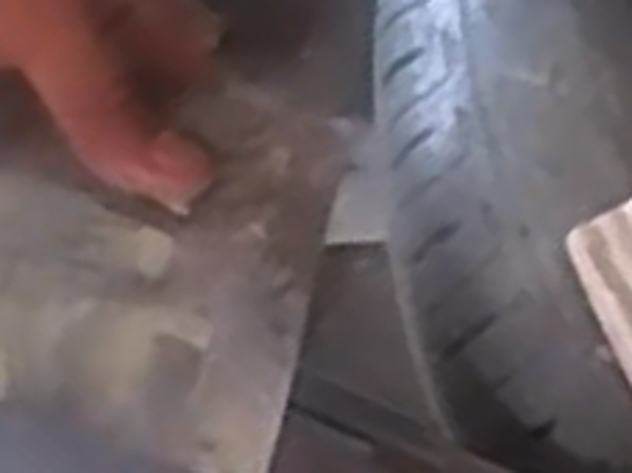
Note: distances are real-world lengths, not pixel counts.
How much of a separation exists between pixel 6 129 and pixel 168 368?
79 millimetres

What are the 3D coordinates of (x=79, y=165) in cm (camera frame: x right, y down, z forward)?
(-5.6, -1.7, 43.9)

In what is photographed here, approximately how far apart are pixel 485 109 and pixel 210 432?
12.6 centimetres

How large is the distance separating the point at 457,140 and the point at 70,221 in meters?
0.11

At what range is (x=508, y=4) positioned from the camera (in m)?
0.49

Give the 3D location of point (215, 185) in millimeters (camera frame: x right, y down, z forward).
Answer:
(-23, -12, 424)

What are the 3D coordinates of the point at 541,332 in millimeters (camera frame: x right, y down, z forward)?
(55, 23, 450)

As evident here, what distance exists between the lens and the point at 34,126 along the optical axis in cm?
44.5

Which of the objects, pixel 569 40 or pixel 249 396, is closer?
pixel 249 396

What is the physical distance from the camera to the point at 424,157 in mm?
488

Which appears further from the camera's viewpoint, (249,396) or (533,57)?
(533,57)

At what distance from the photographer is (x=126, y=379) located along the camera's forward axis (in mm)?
409

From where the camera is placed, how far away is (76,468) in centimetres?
50.8

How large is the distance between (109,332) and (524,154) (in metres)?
0.12

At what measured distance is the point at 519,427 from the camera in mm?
454

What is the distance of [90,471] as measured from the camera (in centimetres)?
50.5

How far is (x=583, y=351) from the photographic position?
44.3 cm

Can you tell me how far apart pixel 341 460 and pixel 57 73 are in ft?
0.38

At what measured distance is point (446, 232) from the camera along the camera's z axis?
18.73 inches

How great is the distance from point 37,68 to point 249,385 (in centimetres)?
8.7

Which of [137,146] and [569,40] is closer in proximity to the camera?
[137,146]
